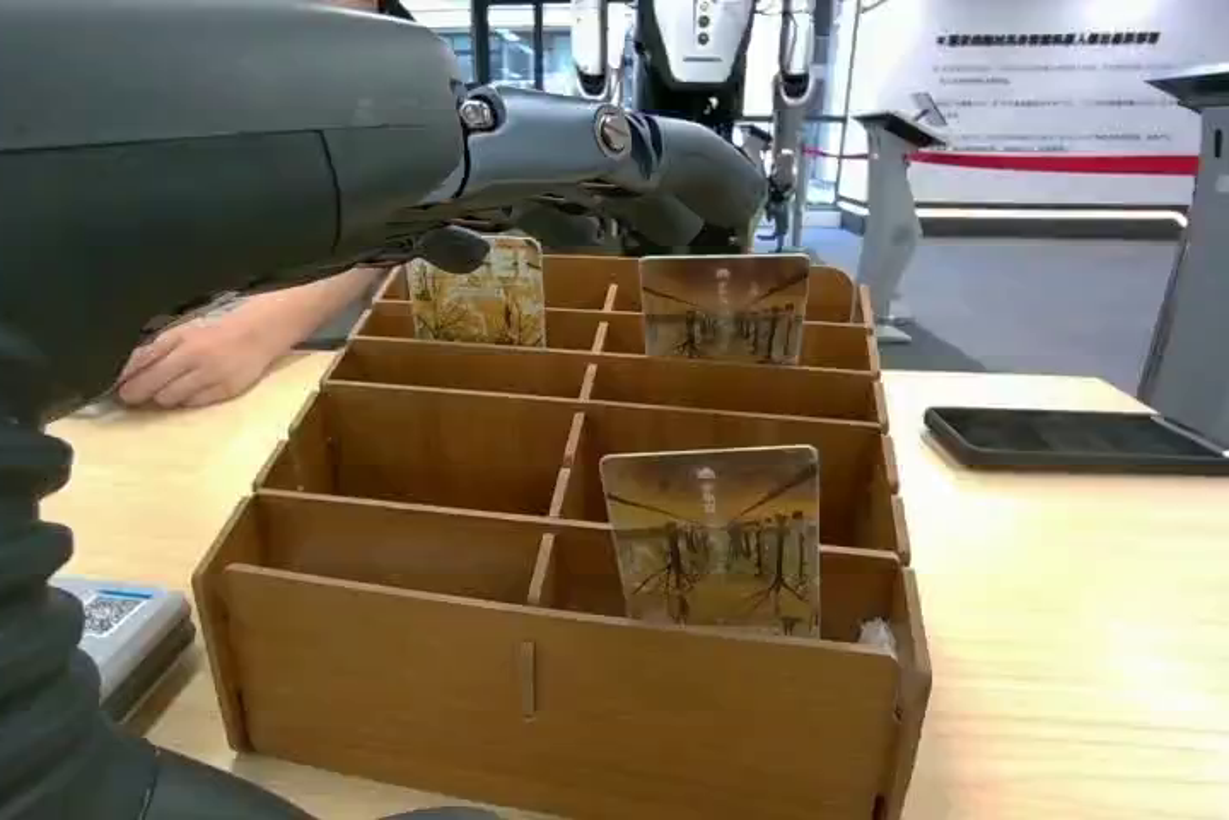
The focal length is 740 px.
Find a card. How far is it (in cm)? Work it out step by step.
Position in the image: (710, 508)
Opposite edges: (615, 541), (818, 541)
Size in the image = 818 - 615 = 203 px
True size ≈ 5.1 cm
Depth = focal length × true size / size in the image = 740 × 5.1 / 203 = 18.6 cm
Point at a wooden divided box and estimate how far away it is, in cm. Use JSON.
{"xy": [434, 661], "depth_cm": 20.3}
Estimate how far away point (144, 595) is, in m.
0.266
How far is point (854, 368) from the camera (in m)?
0.263
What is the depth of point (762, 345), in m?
0.250
